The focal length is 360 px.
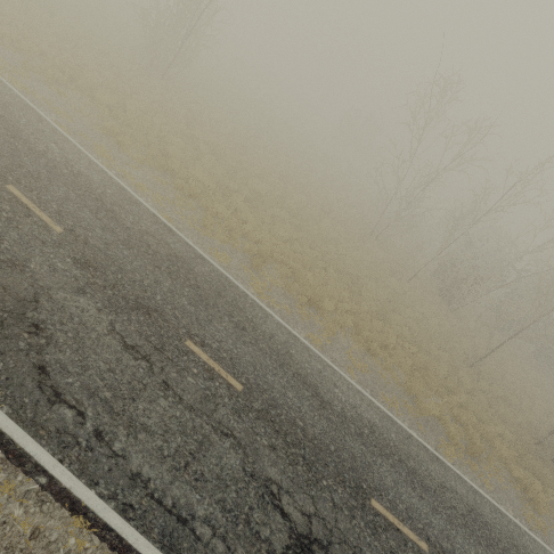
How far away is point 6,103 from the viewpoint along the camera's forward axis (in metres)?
11.2

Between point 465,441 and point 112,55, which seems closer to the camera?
point 465,441

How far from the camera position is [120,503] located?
6.07 metres

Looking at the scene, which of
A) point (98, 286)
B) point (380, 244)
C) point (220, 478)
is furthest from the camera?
point (380, 244)

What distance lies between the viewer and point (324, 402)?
34.8 ft

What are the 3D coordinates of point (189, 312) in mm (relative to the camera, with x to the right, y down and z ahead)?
(-2297, 917, 9745)

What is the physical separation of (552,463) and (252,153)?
74.9ft

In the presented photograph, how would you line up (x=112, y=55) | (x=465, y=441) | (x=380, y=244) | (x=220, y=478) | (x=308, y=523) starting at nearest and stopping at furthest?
1. (x=220, y=478)
2. (x=308, y=523)
3. (x=465, y=441)
4. (x=112, y=55)
5. (x=380, y=244)

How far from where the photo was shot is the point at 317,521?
25.9 ft

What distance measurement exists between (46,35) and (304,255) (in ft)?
52.7

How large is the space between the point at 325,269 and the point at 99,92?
1333 centimetres

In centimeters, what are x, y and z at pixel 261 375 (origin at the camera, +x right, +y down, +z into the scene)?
(-40, 255, 979)

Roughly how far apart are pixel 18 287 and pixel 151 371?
10.2ft

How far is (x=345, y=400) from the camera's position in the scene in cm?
1136

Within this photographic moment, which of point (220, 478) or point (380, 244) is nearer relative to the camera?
point (220, 478)

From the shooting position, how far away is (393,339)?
16.0 meters

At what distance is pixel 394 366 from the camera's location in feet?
50.5

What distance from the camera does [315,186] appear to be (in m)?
27.3

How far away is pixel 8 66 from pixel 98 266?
388 inches

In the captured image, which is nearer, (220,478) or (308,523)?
(220,478)

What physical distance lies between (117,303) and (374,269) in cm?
1677

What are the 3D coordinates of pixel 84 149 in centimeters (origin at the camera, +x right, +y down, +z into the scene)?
(-655, -437, 1219)

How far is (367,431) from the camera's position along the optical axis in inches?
431
